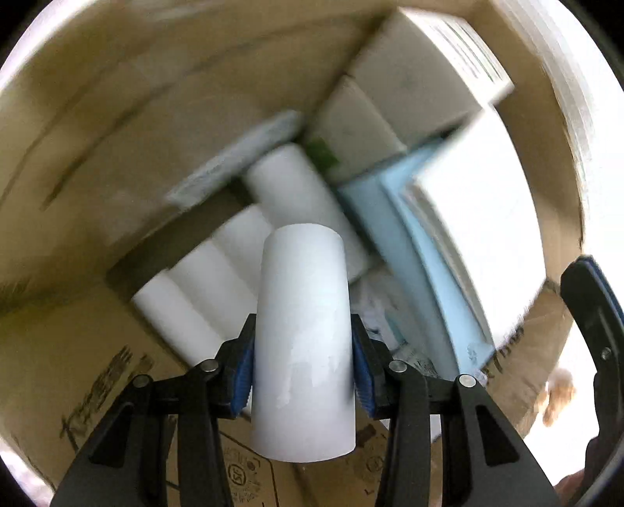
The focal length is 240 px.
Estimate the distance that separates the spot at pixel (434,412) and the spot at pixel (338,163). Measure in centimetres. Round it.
It comes to 13 centimetres.
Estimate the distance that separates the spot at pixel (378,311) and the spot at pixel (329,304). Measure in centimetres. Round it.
It comes to 7 centimetres.
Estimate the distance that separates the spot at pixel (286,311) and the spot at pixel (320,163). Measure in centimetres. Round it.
It comes to 9 centimetres.
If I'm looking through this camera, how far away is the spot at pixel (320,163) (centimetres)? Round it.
It's roughly 14 centimetres from the lens.
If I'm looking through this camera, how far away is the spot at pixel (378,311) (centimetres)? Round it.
Roughly 16 centimetres.
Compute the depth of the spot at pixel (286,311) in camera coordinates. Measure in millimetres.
Roughly 96 millimetres from the viewpoint.
